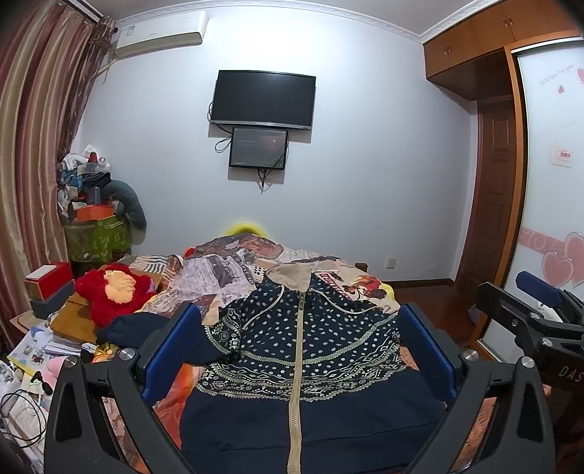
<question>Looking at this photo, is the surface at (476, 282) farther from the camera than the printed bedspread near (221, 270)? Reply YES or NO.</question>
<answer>YES</answer>
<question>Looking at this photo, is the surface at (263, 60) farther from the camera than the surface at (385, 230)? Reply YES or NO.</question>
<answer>NO</answer>
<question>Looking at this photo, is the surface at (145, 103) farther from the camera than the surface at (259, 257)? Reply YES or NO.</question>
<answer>YES</answer>
